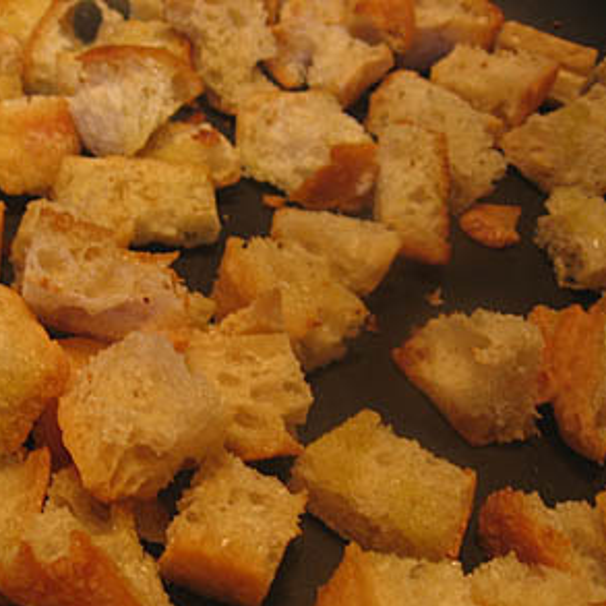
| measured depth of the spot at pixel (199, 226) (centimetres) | 25 |
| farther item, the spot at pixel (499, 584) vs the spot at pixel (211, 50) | spot at pixel (211, 50) |
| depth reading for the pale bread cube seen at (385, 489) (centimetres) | 21 |
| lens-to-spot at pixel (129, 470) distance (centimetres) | 20 |
